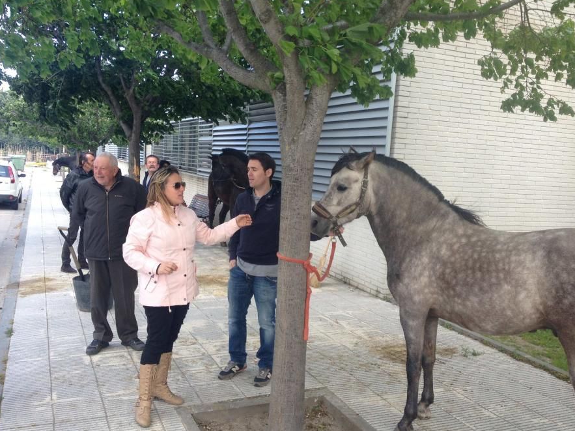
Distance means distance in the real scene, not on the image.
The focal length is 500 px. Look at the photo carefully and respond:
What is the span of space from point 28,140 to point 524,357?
246 ft

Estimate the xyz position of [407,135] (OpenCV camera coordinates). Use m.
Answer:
(1.73, -1.15, 7.21)

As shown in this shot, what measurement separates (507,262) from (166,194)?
247 centimetres

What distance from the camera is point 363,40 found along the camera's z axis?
287 centimetres

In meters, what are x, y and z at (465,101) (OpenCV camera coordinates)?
(2.68, -1.71, 7.48)

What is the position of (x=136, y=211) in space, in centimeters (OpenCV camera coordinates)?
(-156, -4, 515)

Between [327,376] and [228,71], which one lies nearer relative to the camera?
[228,71]

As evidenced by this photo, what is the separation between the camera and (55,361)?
4.92 m

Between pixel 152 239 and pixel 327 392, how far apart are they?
6.39 feet

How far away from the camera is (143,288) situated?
3.71 m

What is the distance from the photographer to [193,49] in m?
3.80

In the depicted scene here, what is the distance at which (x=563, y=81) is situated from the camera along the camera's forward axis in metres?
8.26

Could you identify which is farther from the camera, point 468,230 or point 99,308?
point 99,308

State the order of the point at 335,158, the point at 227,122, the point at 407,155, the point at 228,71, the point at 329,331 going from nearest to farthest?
the point at 228,71, the point at 329,331, the point at 407,155, the point at 335,158, the point at 227,122

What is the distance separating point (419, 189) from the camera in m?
3.75

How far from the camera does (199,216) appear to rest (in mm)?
12555

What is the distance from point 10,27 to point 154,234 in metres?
3.50

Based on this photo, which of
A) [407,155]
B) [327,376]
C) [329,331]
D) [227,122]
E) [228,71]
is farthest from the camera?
[227,122]

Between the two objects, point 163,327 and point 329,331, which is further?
point 329,331

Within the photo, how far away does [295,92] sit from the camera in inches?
122

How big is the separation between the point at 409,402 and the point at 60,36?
923 centimetres

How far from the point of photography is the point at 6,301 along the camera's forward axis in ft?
23.1

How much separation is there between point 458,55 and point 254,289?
5.06 m
